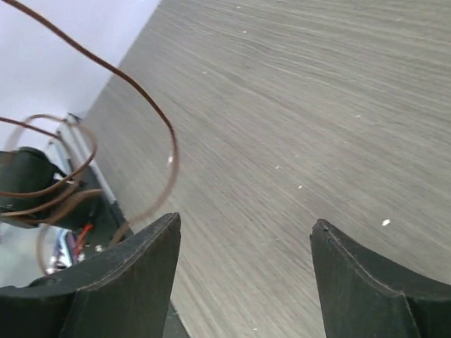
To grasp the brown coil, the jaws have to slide left.
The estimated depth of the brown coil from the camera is 43.1 cm.
